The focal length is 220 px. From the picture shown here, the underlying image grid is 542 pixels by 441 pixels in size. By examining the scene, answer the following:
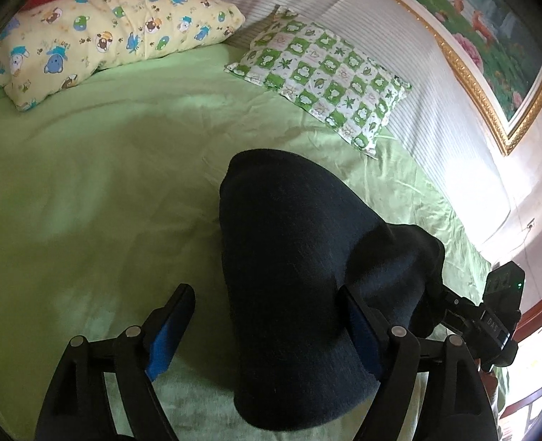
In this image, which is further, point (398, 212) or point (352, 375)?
point (398, 212)

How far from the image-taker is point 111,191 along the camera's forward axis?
0.12 meters

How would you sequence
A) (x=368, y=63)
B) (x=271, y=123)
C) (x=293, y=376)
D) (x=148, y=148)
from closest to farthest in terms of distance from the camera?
(x=293, y=376), (x=148, y=148), (x=271, y=123), (x=368, y=63)

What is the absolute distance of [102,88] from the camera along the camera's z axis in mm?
166

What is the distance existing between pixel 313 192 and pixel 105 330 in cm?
13.8

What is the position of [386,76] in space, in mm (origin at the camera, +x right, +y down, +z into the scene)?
(259, -323, 358)

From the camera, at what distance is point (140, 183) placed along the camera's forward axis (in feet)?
0.46

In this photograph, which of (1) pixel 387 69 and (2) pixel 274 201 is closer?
(2) pixel 274 201

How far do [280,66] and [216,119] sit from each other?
0.22 metres

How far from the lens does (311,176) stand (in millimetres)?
125

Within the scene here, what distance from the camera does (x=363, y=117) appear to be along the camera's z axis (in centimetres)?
37.9

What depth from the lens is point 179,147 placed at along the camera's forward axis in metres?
0.18

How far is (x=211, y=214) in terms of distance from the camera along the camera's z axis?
160mm

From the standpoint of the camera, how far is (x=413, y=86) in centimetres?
37.0

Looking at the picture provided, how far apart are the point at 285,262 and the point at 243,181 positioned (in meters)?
0.05

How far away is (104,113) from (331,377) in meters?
0.27

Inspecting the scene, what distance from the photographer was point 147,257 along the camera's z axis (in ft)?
0.38

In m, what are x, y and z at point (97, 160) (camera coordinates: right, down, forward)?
(-0.136, -0.048, 0.127)

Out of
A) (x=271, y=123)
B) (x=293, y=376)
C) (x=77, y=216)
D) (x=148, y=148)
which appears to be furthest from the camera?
(x=271, y=123)

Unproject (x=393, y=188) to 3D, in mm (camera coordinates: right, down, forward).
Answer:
(267, -70, 418)

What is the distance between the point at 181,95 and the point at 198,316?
25.2cm

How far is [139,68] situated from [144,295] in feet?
1.03

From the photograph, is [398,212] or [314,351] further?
[398,212]
